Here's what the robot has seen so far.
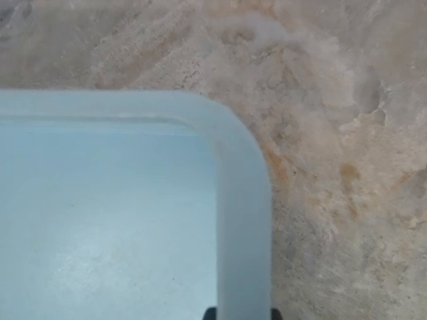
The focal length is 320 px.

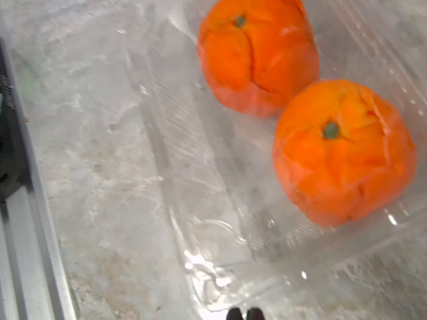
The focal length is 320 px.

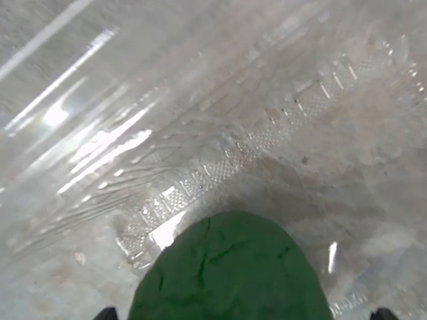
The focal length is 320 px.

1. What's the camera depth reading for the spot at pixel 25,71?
Approx. 0.157m.
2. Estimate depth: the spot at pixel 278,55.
Approx. 0.130m.
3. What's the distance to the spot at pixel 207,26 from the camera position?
Approx. 0.135m.
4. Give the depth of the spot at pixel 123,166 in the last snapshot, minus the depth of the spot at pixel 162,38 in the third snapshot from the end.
-0.046m.
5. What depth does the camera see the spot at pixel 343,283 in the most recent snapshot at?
Approx. 0.143m.
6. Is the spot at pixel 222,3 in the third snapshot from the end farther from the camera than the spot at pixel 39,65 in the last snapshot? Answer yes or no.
Yes.
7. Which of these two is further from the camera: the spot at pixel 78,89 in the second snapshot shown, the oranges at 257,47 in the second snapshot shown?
The spot at pixel 78,89 in the second snapshot shown.
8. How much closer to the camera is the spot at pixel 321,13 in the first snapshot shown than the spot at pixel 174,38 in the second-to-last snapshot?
0.118m.
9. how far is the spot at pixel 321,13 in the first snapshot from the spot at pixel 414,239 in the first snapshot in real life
Approx. 0.122m.
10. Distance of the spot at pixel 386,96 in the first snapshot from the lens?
Approx. 0.155m.
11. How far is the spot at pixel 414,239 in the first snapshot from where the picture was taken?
Approx. 0.149m.
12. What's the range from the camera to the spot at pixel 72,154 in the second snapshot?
Approx. 0.302m.
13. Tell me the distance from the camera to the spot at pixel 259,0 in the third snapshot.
Approx. 0.128m.
